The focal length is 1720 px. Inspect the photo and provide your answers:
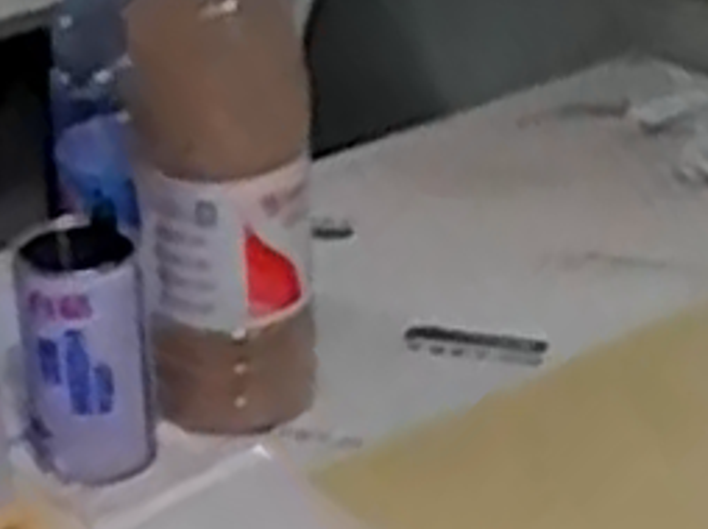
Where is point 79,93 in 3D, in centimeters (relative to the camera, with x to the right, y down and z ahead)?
(-15.8, -9.8, 99.4)

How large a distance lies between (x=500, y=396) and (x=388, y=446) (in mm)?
74

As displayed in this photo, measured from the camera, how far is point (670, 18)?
5.087ft

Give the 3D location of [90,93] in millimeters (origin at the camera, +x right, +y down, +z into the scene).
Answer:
(-153, -99, 1006)

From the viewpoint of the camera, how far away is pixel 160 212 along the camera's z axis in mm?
848

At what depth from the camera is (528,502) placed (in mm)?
923

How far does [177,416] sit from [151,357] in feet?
0.19

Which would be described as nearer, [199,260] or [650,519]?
[199,260]

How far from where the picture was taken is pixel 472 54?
147.5 cm

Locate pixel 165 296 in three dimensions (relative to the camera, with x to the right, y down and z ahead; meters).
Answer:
(-0.093, 0.016, 0.854)

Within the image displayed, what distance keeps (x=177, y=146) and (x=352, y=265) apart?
29.4cm

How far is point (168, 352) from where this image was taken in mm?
877

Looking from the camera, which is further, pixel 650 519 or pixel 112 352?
pixel 650 519

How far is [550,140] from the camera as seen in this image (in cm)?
122.2

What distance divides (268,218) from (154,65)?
0.09 metres

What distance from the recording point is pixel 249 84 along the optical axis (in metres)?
0.84

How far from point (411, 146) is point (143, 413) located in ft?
1.47

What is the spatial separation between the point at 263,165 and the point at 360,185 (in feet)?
1.06

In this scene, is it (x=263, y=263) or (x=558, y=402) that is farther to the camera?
(x=558, y=402)

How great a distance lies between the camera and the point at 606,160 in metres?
1.20

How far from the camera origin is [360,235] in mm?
1140
